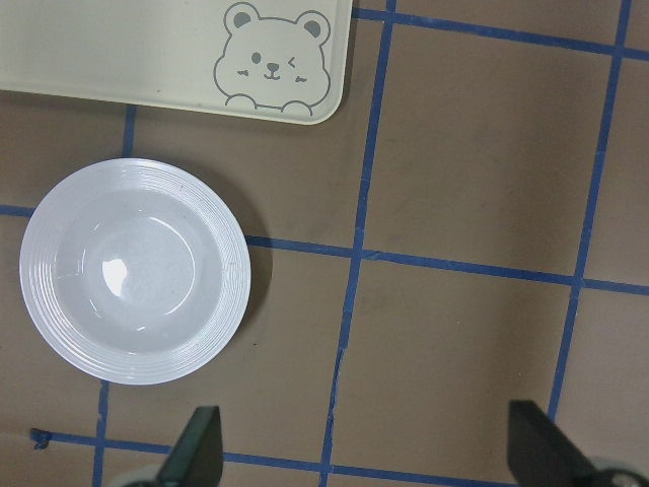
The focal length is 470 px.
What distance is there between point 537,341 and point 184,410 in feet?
1.271

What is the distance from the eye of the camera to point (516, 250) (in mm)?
496

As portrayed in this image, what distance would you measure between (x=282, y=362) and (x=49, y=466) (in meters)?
0.280

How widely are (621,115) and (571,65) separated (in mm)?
73

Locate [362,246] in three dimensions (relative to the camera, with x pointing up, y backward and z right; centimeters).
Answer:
(-0.3, -49.2, 3.7)

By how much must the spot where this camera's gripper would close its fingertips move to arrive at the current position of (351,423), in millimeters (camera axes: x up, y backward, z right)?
(-138, -352, 15)

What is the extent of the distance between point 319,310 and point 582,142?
32.3 centimetres

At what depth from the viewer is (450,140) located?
1.582 ft

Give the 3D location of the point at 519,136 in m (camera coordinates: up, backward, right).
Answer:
(0.110, -0.483, 0.198)

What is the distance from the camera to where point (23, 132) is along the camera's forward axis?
472 mm

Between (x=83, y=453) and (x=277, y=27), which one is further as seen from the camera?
(x=83, y=453)

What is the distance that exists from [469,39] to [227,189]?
0.286 m

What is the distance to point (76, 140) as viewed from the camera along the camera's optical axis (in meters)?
0.474

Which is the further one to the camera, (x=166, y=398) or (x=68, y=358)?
(x=166, y=398)

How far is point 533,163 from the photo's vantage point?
487 millimetres

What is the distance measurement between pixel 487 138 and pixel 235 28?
0.275m

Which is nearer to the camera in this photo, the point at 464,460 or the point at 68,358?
the point at 68,358

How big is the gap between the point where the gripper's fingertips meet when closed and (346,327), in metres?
0.342

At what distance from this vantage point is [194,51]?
0.465 metres

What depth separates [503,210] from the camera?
0.491m

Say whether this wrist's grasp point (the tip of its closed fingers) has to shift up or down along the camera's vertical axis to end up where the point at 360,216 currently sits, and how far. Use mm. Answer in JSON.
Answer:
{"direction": "up", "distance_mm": 86}

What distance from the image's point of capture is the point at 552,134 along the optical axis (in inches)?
19.04

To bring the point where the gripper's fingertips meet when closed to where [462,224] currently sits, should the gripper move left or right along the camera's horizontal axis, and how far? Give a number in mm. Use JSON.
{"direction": "right", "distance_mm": 130}

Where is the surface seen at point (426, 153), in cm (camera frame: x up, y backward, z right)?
(9.2, -48.3, 10.2)

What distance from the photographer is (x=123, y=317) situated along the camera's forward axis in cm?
48.4
